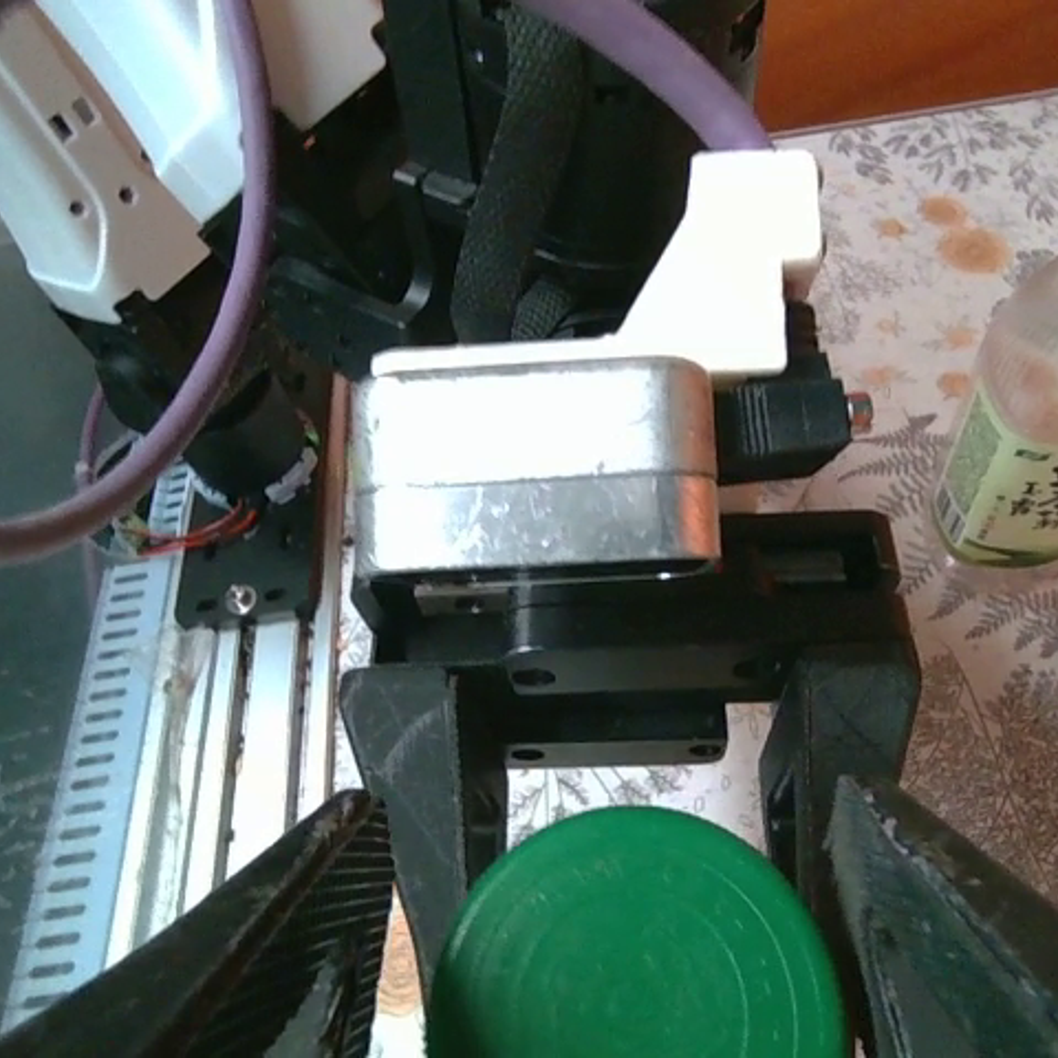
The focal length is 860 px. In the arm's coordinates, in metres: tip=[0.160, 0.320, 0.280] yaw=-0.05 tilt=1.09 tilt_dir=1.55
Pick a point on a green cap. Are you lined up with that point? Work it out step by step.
Green cap: at (631, 931)
Going straight down, the gripper lands at: (611, 824)
Error right in the picture ≈ 0.002 m
Error up in the picture ≈ -0.014 m
Picture right, in the arm's axes = (cos(yaw), sin(yaw)) = (cos(-0.05), sin(-0.05)) = (0.999, -0.050)
Picture up, in the arm's axes = (-sin(yaw), cos(yaw)) = (0.050, 0.999)
Move = error right × picture right + error up × picture up = 0.002 × (0.999, -0.050) + (-0.014) × (0.050, 0.999) = (0.001, -0.014) m
Target = tip + move = (0.160, 0.320) + (0.001, -0.014) = (0.161, 0.306) m
Length of the move = √(0.001² + (-0.014)²) = 0.014 m
Lined up (within 0.02 m)? 0.014 < 0.02, so yes
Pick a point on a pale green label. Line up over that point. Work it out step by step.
Pale green label: at (1019, 497)
Going straight down, the gripper lands at: (611, 824)
Error right in the picture ≈ 0.152 m
Error up in the picture ≈ 0.177 m
Picture right, in the arm's axes = (cos(yaw), sin(yaw)) = (cos(-0.05), sin(-0.05)) = (0.999, -0.050)
Picture up, in the arm's axes = (-sin(yaw), cos(yaw)) = (0.050, 0.999)
Move = error right × picture right + error up × picture up = 0.152 × (0.999, -0.050) + 0.177 × (0.050, 0.999) = (0.161, 0.169) m
Target = tip + move = (0.160, 0.320) + (0.161, 0.169) = (0.321, 0.489) m
Length of the move = √(0.161² + 0.169²) = 0.233 m
Lined up before the move (within 0.02 m)? 0.233 ≥ 0.02, so no
